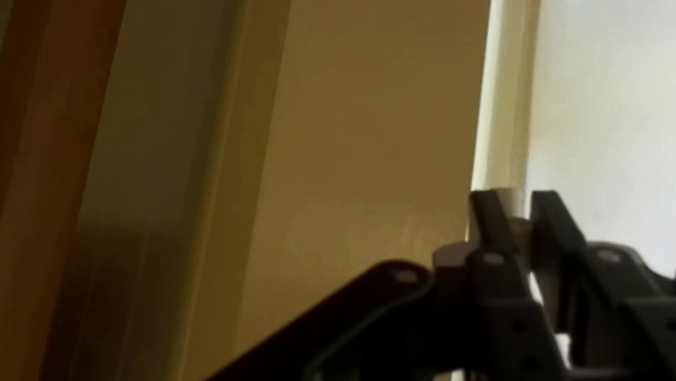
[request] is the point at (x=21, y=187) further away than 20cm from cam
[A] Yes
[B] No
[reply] [A]
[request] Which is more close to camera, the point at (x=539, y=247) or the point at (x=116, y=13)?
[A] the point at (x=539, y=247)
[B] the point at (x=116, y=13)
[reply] [A]
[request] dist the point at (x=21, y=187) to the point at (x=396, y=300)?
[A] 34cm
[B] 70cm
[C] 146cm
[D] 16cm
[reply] [A]
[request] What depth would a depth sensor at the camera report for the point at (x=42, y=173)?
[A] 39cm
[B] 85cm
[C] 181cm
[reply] [A]
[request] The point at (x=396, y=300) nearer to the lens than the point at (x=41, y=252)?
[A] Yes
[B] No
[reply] [A]
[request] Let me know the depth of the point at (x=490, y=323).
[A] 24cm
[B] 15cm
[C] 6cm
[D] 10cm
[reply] [D]
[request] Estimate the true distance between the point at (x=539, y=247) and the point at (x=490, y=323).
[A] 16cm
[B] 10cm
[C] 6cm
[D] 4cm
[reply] [C]
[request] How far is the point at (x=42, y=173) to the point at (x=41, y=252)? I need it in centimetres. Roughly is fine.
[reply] 5cm.
